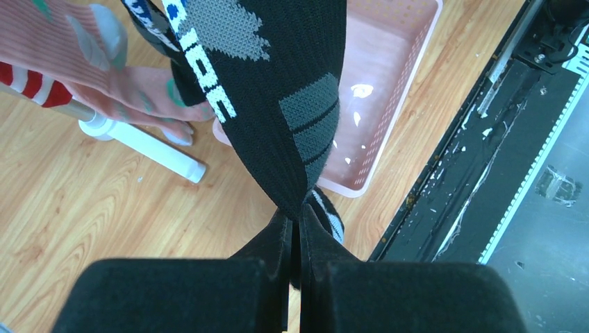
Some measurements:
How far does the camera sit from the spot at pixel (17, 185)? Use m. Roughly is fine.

Approximately 0.47 metres.

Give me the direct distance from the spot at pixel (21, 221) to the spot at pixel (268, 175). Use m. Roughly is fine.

I'd say 0.55 metres.

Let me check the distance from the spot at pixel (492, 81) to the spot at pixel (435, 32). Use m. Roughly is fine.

roughly 0.12 metres

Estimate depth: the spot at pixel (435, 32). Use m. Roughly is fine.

I'd say 0.47 metres.

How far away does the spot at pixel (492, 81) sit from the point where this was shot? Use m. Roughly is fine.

It's roughly 0.46 metres from the lens.

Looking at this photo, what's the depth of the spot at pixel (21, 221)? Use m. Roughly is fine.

Depth: 0.46 metres.

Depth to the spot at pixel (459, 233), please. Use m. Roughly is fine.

The depth is 0.43 metres.

